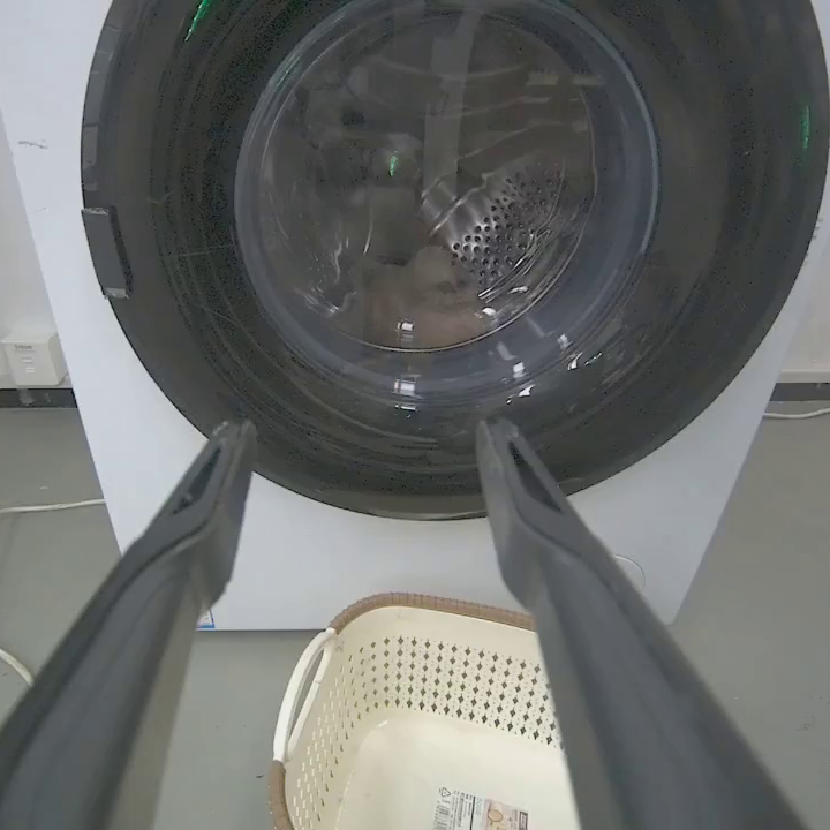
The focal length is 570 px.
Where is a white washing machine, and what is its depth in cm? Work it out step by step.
Pixel: (460, 211)
Edges: (54, 314), (799, 314)
Size in the image = 799 - 54 = 745 px
Physical size ≈ 59.7 cm
Distance from the camera = focal length × physical size / size in the image = 570 × 59.7 / 745 = 45.7 cm
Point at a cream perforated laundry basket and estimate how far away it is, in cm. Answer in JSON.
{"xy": [414, 733], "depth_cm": 56.3}
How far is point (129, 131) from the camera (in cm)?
35.9
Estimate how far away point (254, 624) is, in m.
0.632
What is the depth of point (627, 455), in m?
0.462
